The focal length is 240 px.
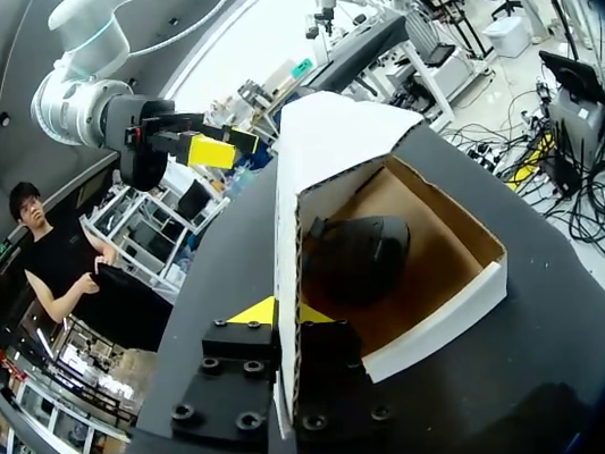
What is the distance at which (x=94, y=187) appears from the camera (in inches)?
125.90

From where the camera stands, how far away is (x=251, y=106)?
155.87 inches

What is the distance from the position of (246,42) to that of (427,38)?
143.58 inches

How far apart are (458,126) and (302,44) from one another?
3723 mm

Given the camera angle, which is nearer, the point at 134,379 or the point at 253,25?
the point at 134,379

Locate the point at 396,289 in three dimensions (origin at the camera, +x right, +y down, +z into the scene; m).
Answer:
(0.065, 0.044, 0.153)

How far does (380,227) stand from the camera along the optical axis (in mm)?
182

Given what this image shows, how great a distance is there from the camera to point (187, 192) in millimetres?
1580

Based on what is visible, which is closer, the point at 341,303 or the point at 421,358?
the point at 421,358

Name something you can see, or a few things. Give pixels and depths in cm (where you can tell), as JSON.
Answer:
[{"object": "dark phone stand", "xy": [360, 258], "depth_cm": 17.9}, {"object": "box", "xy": [439, 309]}]

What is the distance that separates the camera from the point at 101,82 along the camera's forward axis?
17.6 cm

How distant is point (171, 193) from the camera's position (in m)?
3.661

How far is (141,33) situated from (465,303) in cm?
506.7

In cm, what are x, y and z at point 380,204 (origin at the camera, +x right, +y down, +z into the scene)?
(7.5, -2.0, 22.1)

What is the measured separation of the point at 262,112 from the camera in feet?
12.998

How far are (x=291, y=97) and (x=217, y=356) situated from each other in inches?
180.21

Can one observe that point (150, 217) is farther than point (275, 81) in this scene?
No

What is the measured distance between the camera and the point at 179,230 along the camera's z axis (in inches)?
135.76
